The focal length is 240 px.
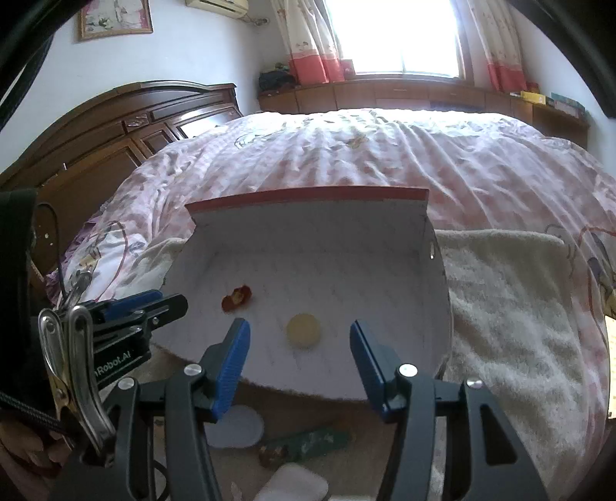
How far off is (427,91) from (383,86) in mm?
412

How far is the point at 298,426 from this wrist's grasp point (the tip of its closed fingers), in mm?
101

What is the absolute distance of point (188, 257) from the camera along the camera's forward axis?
0.908ft

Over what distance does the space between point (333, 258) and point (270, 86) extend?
2.401 metres

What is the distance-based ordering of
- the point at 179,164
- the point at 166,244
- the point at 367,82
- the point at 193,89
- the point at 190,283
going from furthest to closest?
the point at 367,82, the point at 193,89, the point at 179,164, the point at 166,244, the point at 190,283

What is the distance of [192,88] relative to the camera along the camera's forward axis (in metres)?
1.137

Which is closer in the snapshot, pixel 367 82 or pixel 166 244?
pixel 166 244

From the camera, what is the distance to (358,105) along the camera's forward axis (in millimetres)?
1773

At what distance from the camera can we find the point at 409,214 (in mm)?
198

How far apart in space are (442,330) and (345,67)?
277.0 cm

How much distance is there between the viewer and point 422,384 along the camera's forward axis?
6.5 centimetres

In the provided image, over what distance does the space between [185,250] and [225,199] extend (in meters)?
0.086

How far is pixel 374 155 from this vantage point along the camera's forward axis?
1.262 ft

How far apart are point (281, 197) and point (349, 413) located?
206 millimetres

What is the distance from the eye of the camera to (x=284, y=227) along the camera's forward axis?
0.259 m

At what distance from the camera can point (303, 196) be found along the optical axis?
22.0 centimetres

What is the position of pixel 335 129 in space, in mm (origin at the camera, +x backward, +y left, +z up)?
(-513, -94, 334)

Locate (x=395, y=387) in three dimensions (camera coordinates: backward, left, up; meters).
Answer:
(-0.069, -0.034, -0.043)

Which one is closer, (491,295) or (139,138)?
(491,295)

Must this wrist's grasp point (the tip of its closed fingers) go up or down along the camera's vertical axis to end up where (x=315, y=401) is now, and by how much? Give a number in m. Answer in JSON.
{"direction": "down", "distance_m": 0.077}

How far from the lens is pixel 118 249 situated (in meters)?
0.437

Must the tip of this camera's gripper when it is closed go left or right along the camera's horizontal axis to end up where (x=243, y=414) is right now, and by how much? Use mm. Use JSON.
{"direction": "left", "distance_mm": 46}

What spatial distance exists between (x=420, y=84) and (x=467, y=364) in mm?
2315

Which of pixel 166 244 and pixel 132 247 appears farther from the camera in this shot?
pixel 132 247

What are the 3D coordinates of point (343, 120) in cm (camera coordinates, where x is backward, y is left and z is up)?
(-90.8, -20.8, 64.5)

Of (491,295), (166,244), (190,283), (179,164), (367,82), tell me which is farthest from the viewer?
(367,82)

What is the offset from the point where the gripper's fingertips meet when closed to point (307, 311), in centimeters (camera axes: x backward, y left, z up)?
(-10.0, -0.8, -1.0)
